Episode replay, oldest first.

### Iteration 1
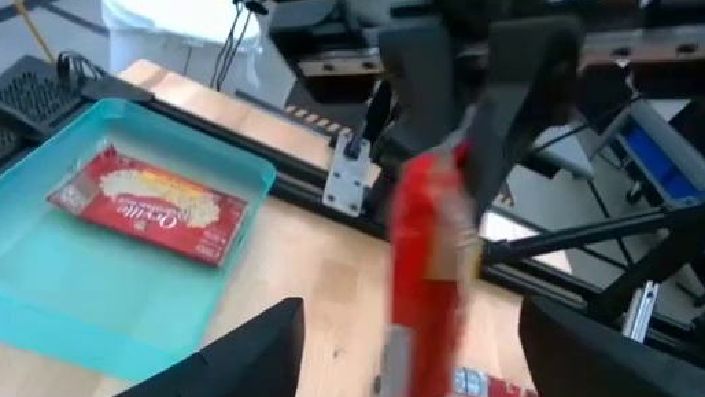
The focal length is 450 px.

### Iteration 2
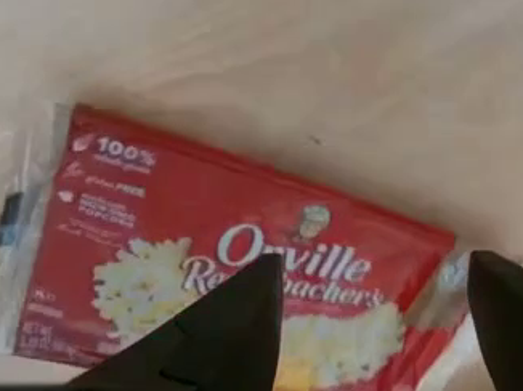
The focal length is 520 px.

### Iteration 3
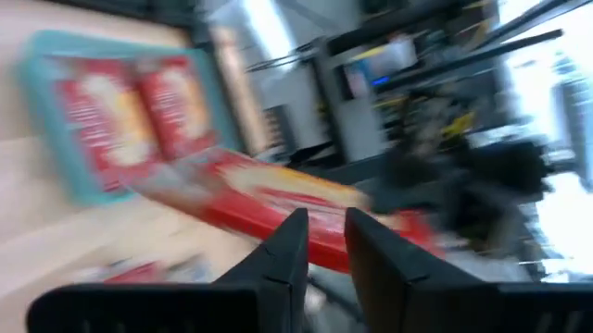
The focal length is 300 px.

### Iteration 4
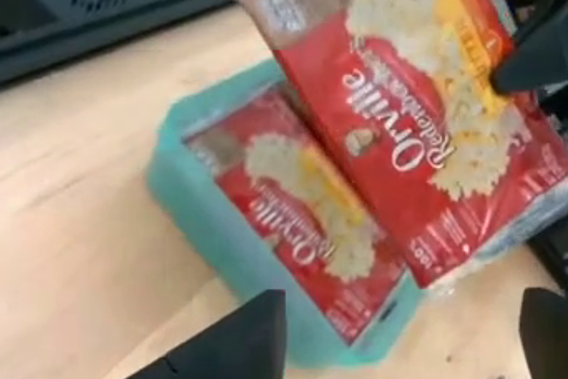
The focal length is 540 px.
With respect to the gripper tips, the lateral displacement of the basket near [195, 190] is 10.1 cm to the left.
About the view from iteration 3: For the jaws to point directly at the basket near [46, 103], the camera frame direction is up.
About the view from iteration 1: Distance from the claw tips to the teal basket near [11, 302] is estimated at 36.6 cm.
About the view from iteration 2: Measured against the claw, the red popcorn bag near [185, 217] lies left.
